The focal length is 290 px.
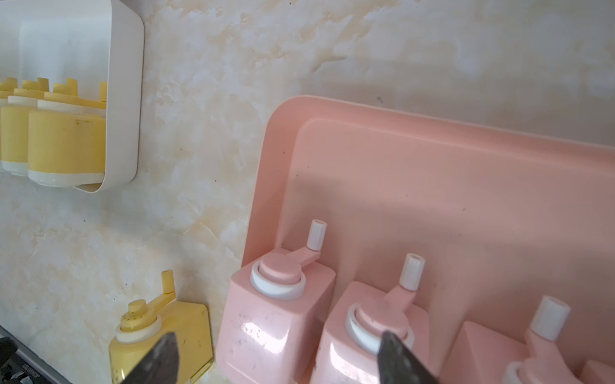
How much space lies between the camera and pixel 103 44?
0.302 meters

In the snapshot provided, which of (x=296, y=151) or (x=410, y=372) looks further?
(x=296, y=151)

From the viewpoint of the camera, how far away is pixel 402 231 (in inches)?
8.33

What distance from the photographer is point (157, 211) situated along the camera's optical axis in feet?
0.972

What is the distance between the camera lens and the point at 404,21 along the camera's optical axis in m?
0.202

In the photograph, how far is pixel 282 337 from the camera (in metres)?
0.163

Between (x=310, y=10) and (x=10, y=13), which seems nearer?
(x=310, y=10)

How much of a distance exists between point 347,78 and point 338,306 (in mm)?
149

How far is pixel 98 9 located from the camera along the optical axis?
286 mm

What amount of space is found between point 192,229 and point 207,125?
99 millimetres

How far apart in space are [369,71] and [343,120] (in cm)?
3.6

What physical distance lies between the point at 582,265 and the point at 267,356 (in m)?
0.186

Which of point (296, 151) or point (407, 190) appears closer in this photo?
point (407, 190)

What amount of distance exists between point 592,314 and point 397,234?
0.355ft

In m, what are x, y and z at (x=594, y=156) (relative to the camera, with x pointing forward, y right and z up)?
(0.161, 0.143, 0.017)

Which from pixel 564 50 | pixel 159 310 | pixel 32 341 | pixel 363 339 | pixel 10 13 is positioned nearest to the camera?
pixel 363 339

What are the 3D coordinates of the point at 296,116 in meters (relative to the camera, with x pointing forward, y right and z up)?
(0.217, -0.009, 0.053)

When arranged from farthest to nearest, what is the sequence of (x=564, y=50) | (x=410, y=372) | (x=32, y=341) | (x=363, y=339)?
(x=32, y=341)
(x=564, y=50)
(x=363, y=339)
(x=410, y=372)

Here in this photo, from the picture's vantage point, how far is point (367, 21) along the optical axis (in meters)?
0.210

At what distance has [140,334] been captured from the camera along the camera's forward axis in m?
0.220

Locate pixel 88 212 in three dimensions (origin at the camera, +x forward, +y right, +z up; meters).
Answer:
(0.338, -0.278, -0.024)

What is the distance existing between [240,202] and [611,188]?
241 millimetres

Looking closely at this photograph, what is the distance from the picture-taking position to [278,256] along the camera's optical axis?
190 mm
